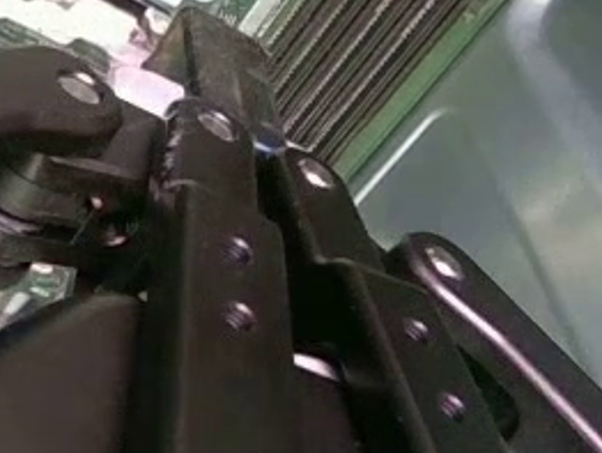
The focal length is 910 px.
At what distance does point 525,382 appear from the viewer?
0.368 ft

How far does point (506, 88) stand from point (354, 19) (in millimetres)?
43

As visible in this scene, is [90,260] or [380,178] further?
[380,178]

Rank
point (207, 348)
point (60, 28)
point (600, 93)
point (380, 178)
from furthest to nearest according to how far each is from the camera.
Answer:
point (380, 178) > point (60, 28) > point (600, 93) > point (207, 348)

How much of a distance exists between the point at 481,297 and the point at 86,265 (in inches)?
1.96

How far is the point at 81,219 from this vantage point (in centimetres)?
10.7

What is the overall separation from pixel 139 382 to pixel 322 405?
2.3 centimetres

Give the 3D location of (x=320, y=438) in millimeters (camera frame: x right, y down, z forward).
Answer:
(1, 19, 87)

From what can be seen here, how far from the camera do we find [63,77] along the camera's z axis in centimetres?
10.8

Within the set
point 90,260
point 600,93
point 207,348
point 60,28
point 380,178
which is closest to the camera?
point 207,348

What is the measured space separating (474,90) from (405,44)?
22mm

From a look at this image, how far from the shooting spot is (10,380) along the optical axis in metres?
0.071

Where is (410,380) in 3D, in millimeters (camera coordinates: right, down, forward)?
(10, 14, 90)

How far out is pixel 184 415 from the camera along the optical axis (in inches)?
2.70

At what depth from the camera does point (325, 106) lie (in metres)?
0.265

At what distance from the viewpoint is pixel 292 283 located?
11.2 centimetres

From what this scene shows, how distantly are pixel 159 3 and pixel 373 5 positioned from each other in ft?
0.188

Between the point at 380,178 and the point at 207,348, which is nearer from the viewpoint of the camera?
the point at 207,348

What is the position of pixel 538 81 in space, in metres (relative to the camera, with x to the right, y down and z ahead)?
(0.058, -0.036, 0.233)

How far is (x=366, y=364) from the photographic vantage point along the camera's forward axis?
9.4 cm

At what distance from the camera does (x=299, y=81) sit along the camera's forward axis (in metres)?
0.257

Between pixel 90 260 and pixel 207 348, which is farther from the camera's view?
pixel 90 260

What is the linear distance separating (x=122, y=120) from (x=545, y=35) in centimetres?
15.3
